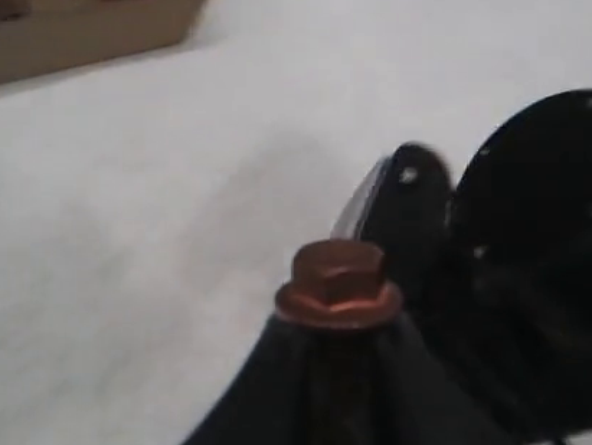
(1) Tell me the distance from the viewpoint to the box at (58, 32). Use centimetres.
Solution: 40.0
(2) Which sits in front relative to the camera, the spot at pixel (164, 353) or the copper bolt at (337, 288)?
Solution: copper bolt at (337, 288)
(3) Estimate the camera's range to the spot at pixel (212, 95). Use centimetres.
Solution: 50.4
